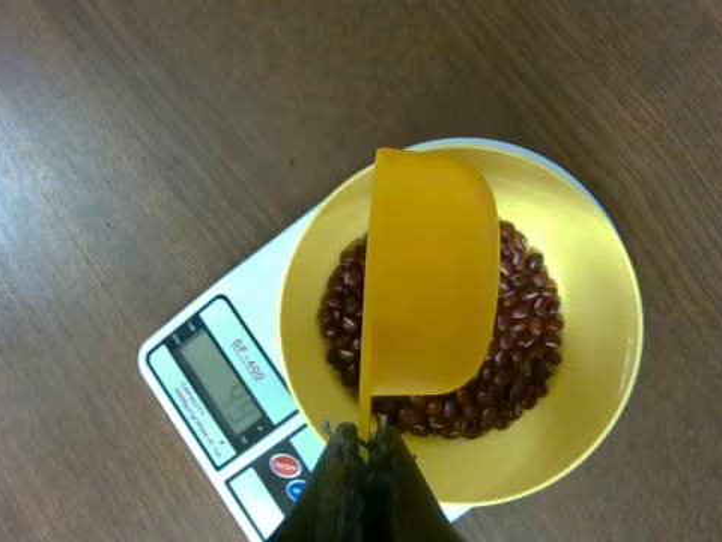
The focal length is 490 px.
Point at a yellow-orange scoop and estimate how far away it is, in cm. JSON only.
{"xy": [426, 271], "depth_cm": 10.2}
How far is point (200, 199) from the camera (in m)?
0.263
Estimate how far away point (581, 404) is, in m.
0.167
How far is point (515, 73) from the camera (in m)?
0.252
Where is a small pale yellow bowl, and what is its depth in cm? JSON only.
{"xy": [603, 325], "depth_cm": 16.9}
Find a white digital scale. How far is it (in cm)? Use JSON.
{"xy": [221, 375], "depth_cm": 23.5}
